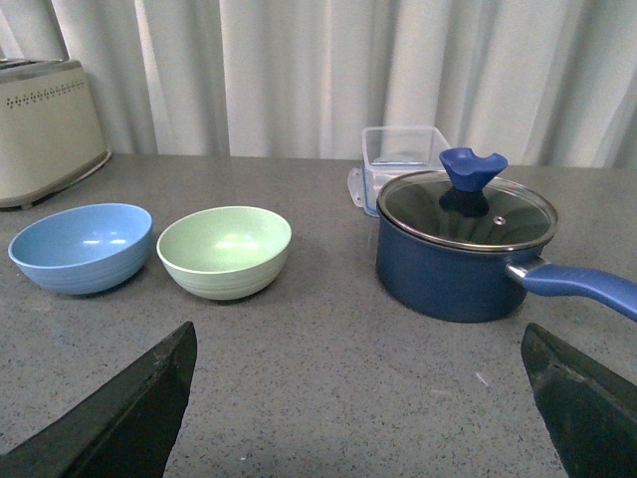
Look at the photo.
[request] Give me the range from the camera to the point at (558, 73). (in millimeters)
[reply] 680
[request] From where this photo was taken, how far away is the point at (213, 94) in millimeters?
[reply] 766
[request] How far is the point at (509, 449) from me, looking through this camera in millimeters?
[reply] 268
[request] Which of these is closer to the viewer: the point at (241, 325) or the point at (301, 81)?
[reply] point at (241, 325)
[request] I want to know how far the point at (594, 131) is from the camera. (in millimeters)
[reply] 713
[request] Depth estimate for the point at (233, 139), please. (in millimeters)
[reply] 778
